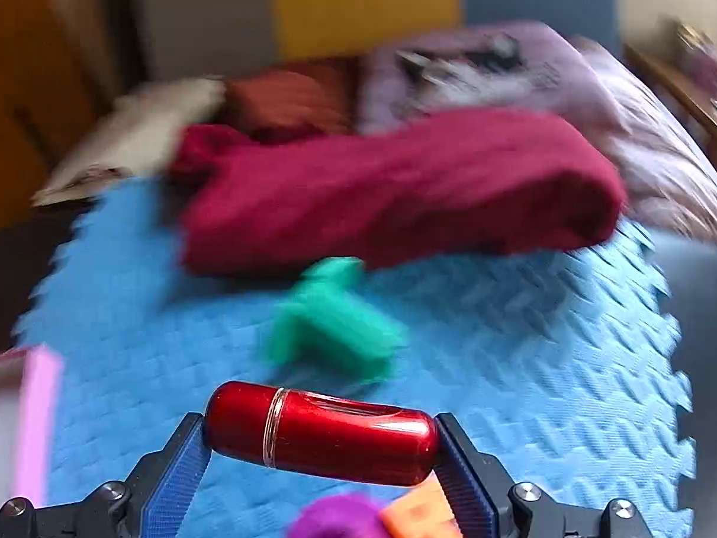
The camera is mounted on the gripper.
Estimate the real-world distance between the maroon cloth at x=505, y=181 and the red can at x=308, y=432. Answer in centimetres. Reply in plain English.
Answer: I get 18 centimetres.
